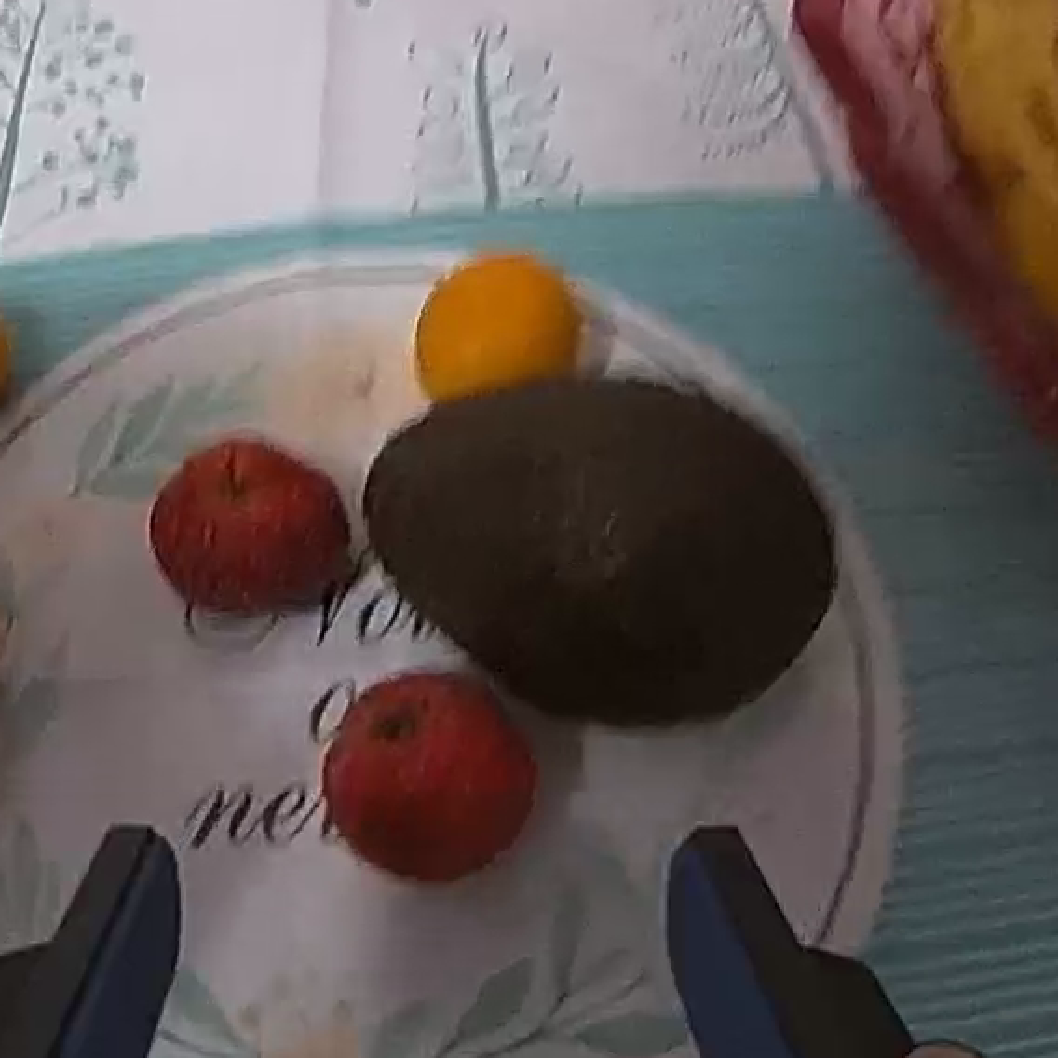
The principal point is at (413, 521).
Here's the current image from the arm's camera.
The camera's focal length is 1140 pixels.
What is the camera-relative position of the small red apple, in mm, with the axes x right, y down, z forward?
1, 33, 167
